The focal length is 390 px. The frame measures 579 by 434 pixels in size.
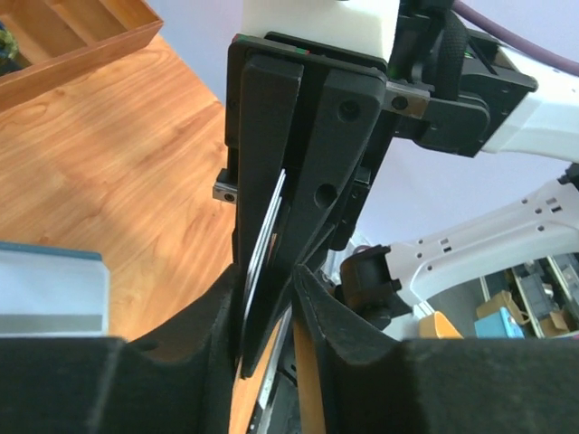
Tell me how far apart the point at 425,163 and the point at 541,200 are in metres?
0.335

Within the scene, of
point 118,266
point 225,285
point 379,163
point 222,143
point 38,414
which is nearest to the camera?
point 38,414

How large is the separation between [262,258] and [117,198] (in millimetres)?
301

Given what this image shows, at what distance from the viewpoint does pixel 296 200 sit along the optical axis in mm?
153

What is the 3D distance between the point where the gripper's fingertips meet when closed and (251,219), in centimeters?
2.2

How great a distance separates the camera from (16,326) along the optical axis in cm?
26.1

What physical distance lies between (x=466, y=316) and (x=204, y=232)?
389.9cm

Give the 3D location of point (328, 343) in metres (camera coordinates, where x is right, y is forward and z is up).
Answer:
(0.007, 0.075, -0.024)

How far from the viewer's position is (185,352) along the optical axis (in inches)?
2.63

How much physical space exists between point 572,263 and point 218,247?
467.7 cm

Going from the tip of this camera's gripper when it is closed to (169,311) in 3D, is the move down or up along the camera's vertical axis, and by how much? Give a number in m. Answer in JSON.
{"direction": "down", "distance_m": 0.074}

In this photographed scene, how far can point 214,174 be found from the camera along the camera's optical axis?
21.62 inches

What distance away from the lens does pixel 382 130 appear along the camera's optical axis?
177 mm

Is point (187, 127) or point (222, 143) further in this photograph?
point (222, 143)

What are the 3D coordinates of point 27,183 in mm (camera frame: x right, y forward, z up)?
(-234, 336, 30)

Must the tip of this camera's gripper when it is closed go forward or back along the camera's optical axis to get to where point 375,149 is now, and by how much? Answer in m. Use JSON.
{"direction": "forward", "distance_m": 0.033}

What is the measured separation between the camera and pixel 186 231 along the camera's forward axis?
1.490ft

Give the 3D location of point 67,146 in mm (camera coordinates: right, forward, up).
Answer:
(-225, 384, 71)

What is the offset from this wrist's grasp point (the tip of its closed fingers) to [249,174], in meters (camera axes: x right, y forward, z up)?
(-0.008, 0.004, 0.037)

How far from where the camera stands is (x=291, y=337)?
1.644ft

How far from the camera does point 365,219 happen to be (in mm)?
809

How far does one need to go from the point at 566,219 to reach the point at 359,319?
37.0 centimetres

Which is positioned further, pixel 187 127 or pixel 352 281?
pixel 187 127

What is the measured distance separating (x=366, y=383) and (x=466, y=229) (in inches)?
16.70

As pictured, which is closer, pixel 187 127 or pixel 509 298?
pixel 187 127

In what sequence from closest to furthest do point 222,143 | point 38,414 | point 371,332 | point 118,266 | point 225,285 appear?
point 38,414, point 371,332, point 225,285, point 118,266, point 222,143

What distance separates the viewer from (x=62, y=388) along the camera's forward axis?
30 millimetres
